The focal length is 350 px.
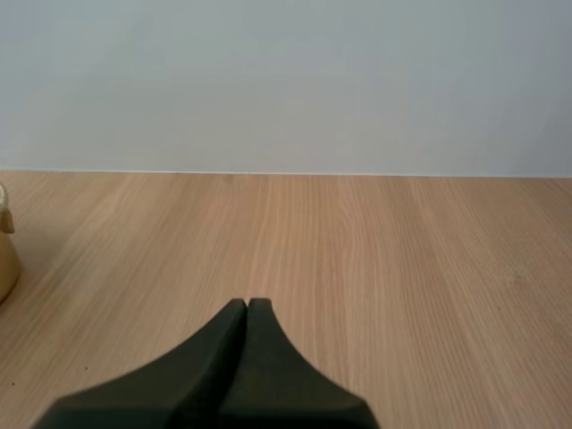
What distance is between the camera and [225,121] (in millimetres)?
392

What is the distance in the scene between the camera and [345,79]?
1.161 feet

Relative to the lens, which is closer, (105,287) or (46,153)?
(105,287)

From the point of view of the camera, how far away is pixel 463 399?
208mm

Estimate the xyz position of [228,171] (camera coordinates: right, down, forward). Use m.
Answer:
(-0.075, -0.059, 0.433)

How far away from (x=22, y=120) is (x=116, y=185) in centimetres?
13.4

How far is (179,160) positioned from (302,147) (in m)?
0.154

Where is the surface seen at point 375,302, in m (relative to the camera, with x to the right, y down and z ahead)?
(0.068, 0.066, 0.269)

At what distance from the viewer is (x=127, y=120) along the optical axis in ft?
1.316

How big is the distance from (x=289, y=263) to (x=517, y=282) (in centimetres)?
18.9

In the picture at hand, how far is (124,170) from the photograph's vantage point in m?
0.445

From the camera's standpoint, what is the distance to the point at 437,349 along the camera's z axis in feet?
0.770

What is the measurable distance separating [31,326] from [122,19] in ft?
0.944

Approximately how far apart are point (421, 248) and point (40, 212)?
403 millimetres

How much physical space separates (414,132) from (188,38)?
0.257m

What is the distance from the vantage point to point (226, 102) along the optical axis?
0.379 m

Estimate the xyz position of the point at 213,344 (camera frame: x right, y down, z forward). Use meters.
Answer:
(-0.017, 0.029, 0.079)

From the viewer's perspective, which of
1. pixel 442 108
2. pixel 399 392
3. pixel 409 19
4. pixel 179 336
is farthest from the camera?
pixel 442 108

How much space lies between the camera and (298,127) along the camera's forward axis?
1.281ft

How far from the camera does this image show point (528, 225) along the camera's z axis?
13.28 inches

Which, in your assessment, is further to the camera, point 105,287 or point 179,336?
point 105,287

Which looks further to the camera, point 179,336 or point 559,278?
point 559,278

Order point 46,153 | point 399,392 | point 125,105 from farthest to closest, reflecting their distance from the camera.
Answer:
point 46,153 > point 125,105 > point 399,392
